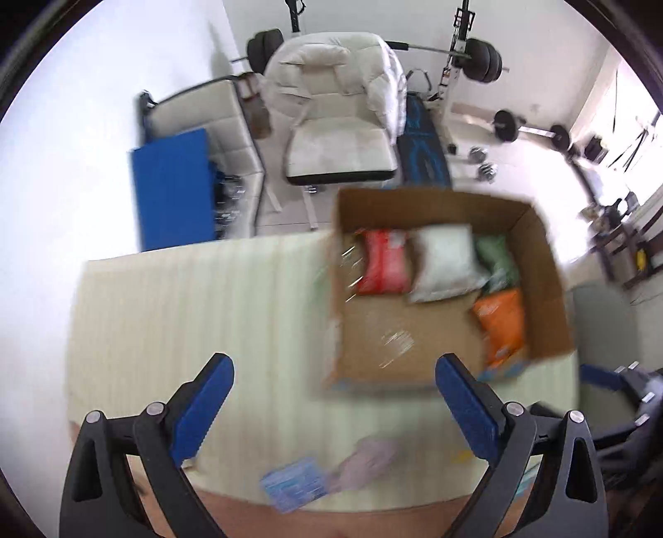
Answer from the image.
est. distance the surface at 216,191 to the surface at 299,385 - 75.6 centimetres
front-most of the surface at 421,131, the surface at 216,191 - The surface at 216,191
the surface at 265,122 depth estimate - 145.6 centimetres
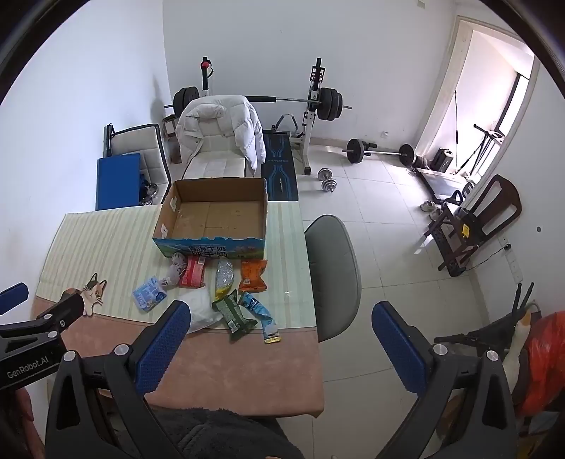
est. distance the surface at 373,180 to the surface at 263,278 - 187.0 centimetres
front-most of the surface at 215,85, the surface at 373,180 - The surface at 215,85
the surface at 263,278 depth estimate - 61.1 centimetres
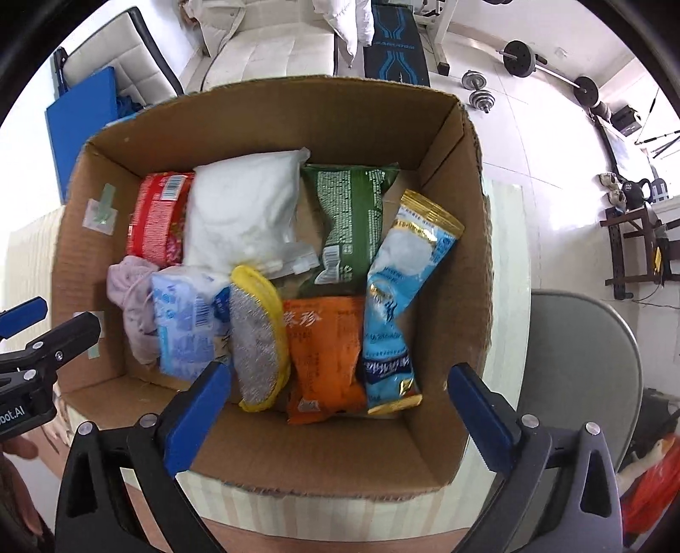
est. distance the surface at 214,158 to the surface at 358,332 - 20.0 centimetres
front-most of the surface at 324,344, the surface at 519,99 - The surface at 324,344
the surface at 358,332 depth estimate - 18.1 centimetres
